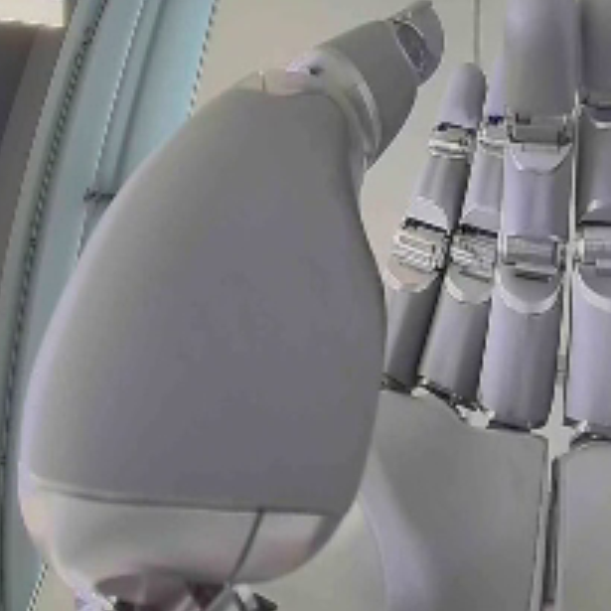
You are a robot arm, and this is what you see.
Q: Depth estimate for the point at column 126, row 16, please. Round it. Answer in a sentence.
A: Relative to the camera, the point at column 126, row 16 sits at a depth of 178 cm.
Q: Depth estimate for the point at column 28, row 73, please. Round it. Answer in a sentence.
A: Relative to the camera, the point at column 28, row 73 sits at a depth of 160 cm.
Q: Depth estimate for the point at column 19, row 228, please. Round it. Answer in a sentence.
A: Relative to the camera, the point at column 19, row 228 sits at a depth of 161 cm.
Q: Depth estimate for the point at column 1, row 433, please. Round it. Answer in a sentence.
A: Relative to the camera, the point at column 1, row 433 sits at a depth of 174 cm.
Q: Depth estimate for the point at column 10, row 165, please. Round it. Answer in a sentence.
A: Relative to the camera, the point at column 10, row 165 sits at a depth of 160 cm.
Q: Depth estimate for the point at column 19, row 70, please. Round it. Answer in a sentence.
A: Relative to the camera, the point at column 19, row 70 sits at a depth of 162 cm.
